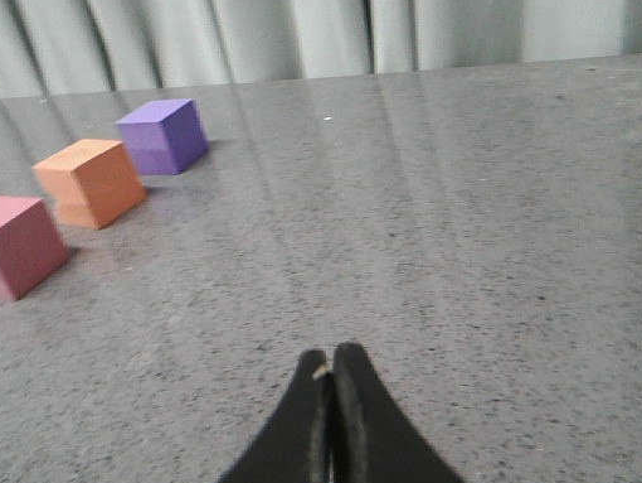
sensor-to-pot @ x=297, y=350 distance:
Not in the image.
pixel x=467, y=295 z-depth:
38.0 cm.
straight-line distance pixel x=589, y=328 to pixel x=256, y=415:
18.5 cm.
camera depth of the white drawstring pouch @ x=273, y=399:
No white drawstring pouch in view.
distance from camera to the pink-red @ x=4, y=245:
48.0 cm.
